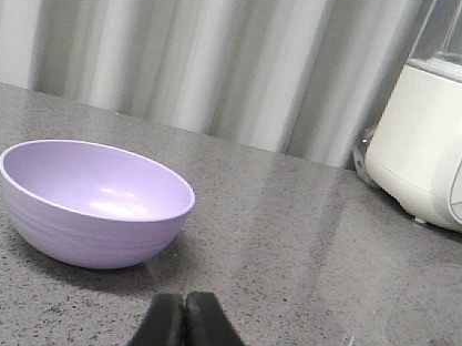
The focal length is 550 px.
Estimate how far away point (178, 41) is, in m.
0.789
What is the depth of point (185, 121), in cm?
81.3
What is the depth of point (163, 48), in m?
0.794
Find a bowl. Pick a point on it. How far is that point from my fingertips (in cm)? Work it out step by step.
Where the fingertips would meet: at (187, 336), depth ≈ 12.0 cm
Bowl: at (98, 201), depth ≈ 43.9 cm
Ahead = object depth - fingertip depth = 43.9 - 12.0 = 31.9 cm
Right of the fingertips ≈ -7.1 cm
Down from the fingertips ≈ -2.8 cm
Distance = sqrt(ahead^2 + right^2 + down^2) = sqrt(31.9^2 + (-7.1)^2 + (-2.8)^2) = 32.8 cm
